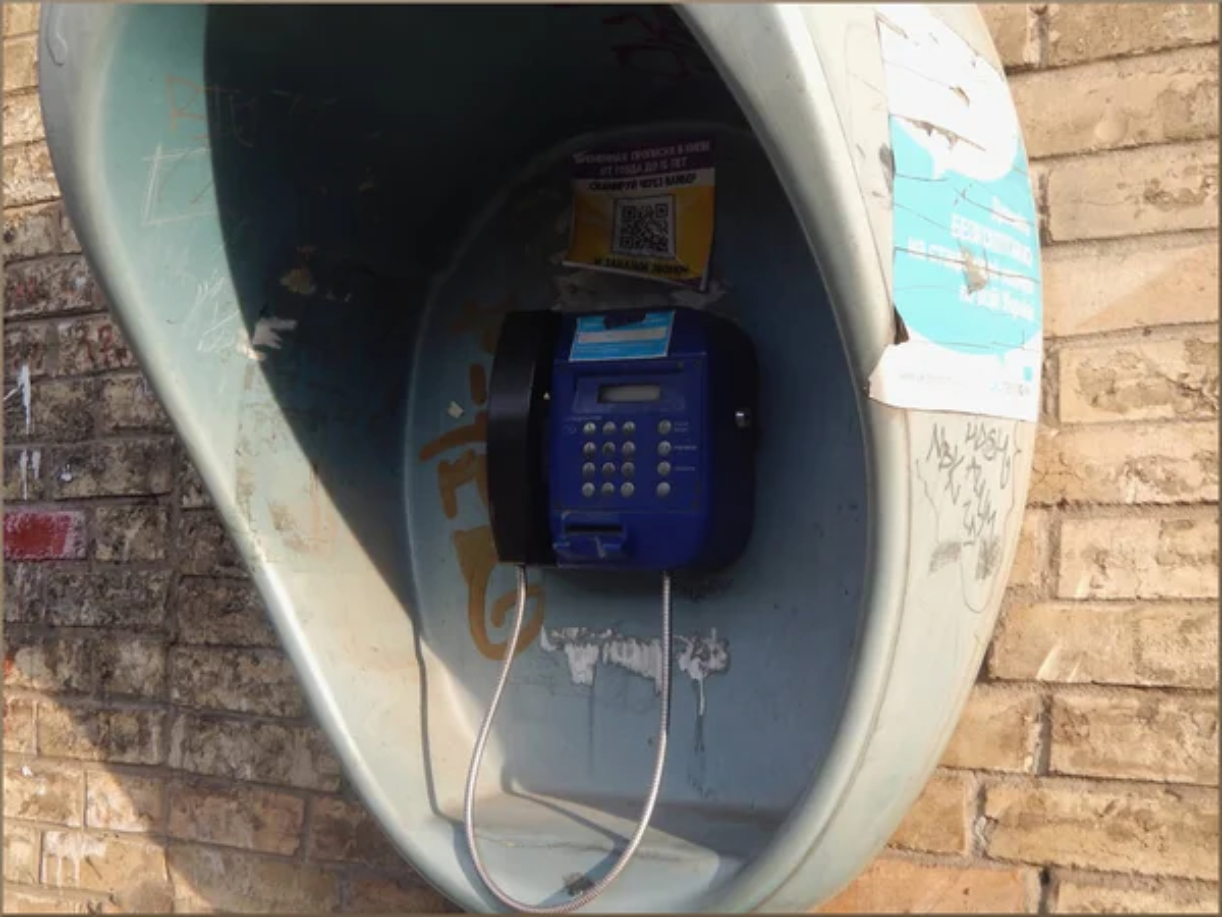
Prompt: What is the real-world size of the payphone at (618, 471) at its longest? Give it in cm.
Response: It comes to about 53cm.

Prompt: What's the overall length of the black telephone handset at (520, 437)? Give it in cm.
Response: Somewhere around 22cm.

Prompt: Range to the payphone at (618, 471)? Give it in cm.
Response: It's 188cm away.

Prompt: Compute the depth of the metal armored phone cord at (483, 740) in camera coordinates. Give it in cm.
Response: Estimated at 192cm.

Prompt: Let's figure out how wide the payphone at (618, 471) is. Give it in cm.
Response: Maybe 24cm.

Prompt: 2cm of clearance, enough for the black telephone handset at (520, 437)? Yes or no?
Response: no

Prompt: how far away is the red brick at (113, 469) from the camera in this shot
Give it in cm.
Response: The red brick at (113, 469) sits about 248cm away.

